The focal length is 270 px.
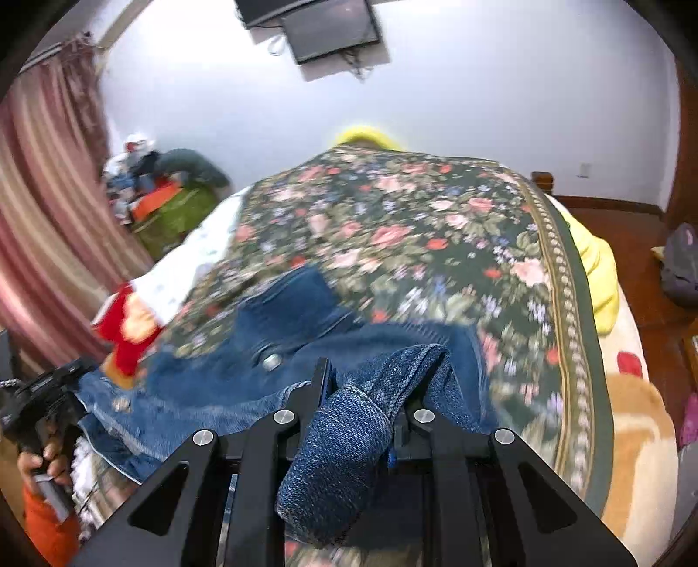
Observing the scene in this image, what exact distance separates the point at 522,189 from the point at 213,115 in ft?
5.169

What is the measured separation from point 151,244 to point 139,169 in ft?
1.614

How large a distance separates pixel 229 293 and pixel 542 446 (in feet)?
1.647

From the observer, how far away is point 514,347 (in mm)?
234

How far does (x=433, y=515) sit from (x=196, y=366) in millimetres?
417

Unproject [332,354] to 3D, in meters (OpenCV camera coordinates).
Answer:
(-0.021, 0.065, 0.282)

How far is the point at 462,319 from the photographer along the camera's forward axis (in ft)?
0.884

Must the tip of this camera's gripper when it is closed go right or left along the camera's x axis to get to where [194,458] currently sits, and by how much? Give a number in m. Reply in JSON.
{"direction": "left", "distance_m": 0.044}

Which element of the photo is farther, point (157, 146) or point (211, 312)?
point (157, 146)

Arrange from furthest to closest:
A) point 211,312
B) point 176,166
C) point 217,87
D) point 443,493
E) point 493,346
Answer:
point 176,166, point 217,87, point 211,312, point 493,346, point 443,493

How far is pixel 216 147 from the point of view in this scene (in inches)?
51.29

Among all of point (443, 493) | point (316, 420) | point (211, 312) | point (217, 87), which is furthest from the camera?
point (217, 87)

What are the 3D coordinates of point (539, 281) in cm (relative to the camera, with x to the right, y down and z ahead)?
(23.5, -1.6, 27.5)

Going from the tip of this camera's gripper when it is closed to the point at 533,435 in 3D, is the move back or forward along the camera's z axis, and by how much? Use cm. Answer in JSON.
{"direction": "forward", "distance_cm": 4.4}

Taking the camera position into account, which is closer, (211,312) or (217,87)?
(211,312)

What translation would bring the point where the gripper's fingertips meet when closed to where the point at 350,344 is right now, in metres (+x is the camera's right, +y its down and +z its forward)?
(-0.002, 0.015, 0.145)

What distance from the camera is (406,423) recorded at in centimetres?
7.8

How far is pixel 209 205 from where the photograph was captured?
1.487 metres

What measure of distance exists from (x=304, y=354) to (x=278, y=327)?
2.11 inches

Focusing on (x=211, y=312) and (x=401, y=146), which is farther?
(x=401, y=146)

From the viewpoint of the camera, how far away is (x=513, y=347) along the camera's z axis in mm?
234

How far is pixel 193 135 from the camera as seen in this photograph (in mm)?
1236

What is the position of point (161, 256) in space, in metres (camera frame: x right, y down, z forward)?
(-1.238, -0.242, 1.412)

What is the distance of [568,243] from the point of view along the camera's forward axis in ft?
0.974

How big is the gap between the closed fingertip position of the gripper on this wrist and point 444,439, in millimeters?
68

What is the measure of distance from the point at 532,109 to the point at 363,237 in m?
1.272

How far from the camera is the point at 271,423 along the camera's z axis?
74mm
